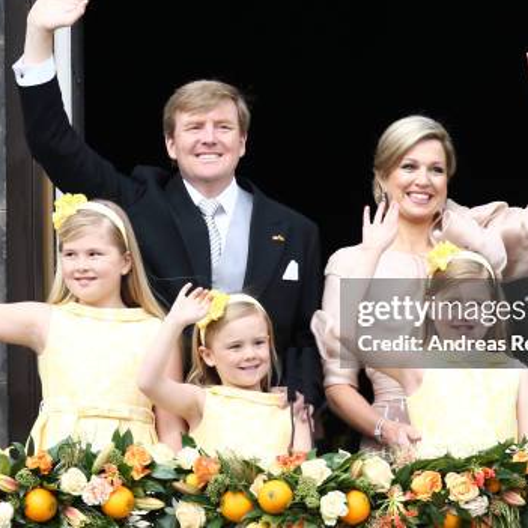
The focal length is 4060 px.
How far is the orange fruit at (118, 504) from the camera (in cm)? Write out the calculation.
Edge pixels: (130, 489), (111, 517)
Actual size ≈ 9.4 cm
Apparent size = √((130 - 111)² + (517 - 489)²) = 34 px
Distance from the camera = focal length · actual size / apparent size = 4060 · 9.4 / 34 = 1122.5 cm
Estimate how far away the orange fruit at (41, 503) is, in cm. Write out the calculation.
Edge pixels: (40, 487), (40, 523)
Actual size ≈ 9.9 cm
Apparent size = 523 - 487 = 36 px
Distance from the camera = focal length · actual size / apparent size = 4060 · 9.9 / 36 = 1116.5 cm
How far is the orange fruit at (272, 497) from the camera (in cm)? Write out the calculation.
Edge pixels: (256, 495), (293, 495)
Actual size ≈ 10.2 cm
Apparent size = 293 - 256 = 37 px
Distance from the camera = focal length · actual size / apparent size = 4060 · 10.2 / 37 = 1119.2 cm
